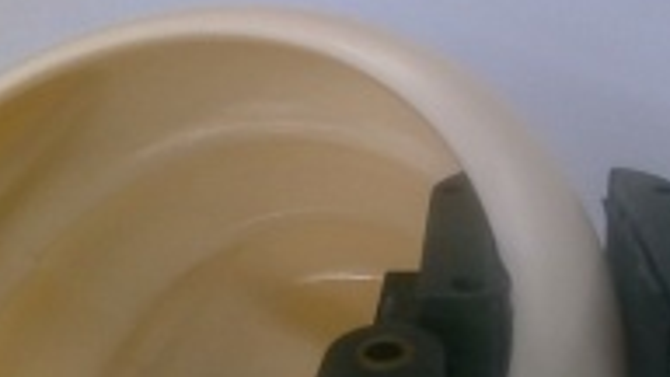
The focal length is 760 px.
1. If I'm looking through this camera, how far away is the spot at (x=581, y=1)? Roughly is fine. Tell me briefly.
Somewhere near 9 inches.
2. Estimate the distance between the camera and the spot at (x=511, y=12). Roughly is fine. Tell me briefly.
Its depth is about 9 inches.
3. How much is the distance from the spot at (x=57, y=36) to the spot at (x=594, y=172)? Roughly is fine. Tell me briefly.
approx 7 inches
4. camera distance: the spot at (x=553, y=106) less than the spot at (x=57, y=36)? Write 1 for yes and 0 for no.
1
